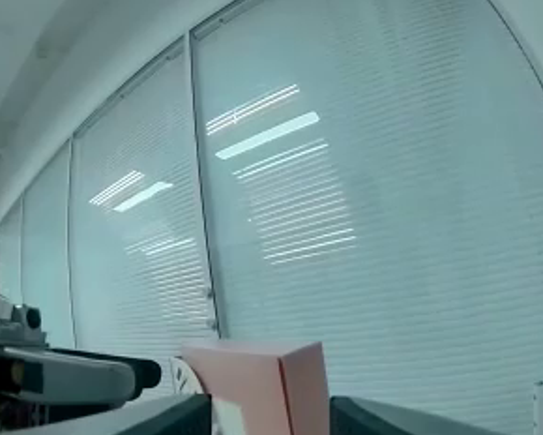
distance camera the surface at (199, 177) Approx. 101.0 cm
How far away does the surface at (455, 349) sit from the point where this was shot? Approx. 56.4 cm
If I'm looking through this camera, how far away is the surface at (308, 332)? Approx. 75.1 cm
